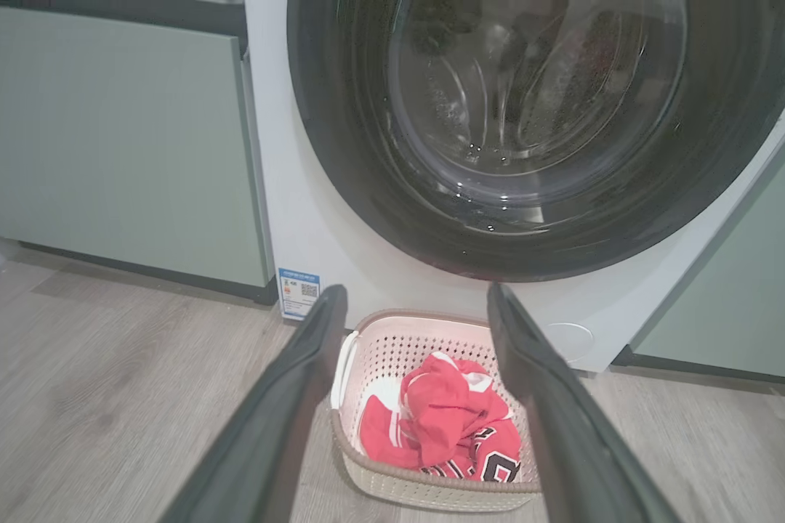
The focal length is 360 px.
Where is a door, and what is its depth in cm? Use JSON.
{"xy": [537, 117], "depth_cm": 42.6}
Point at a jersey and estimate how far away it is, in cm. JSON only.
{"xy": [443, 421], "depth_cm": 43.3}
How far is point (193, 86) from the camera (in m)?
0.421
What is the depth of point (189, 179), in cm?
50.0
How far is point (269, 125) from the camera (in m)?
0.429
